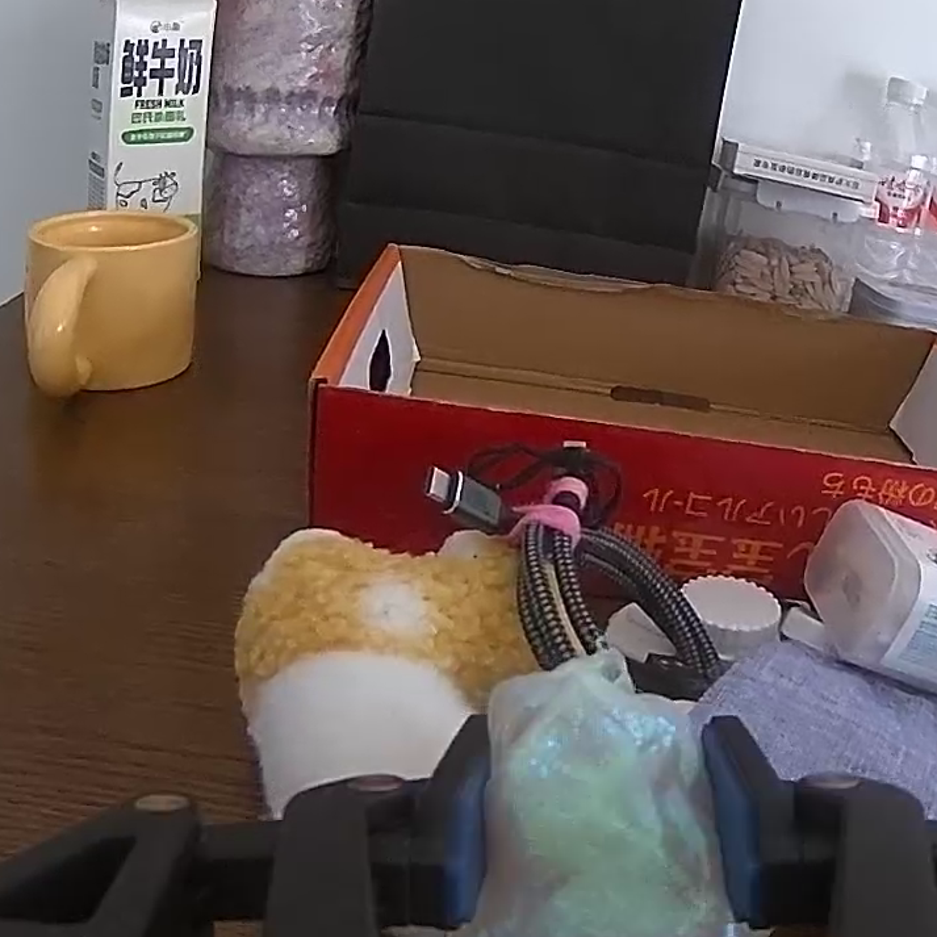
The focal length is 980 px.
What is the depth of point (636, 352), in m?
0.552
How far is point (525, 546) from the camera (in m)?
0.264
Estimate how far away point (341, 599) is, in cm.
23.4
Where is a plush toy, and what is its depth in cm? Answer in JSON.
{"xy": [360, 651], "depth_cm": 22.6}
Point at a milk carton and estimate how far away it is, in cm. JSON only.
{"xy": [155, 4], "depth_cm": 53.6}
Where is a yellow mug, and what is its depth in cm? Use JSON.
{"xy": [112, 276], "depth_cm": 42.6}
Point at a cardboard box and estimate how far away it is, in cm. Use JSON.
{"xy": [469, 359], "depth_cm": 54.5}
